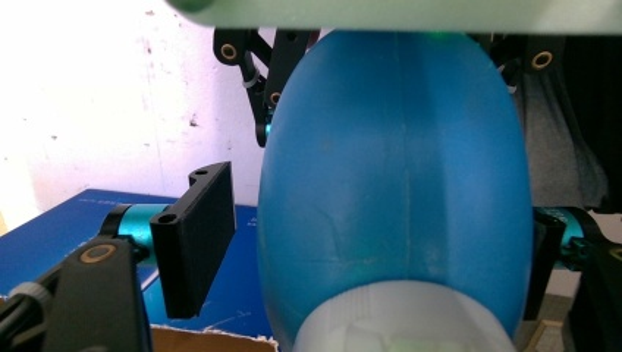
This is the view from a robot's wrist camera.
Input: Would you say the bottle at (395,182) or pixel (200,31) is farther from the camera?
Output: pixel (200,31)
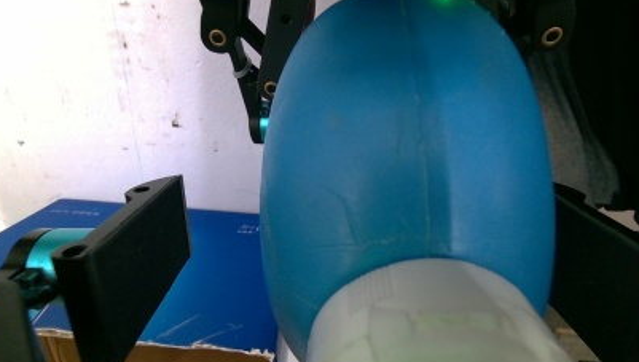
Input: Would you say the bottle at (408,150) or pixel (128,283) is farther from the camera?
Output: pixel (128,283)
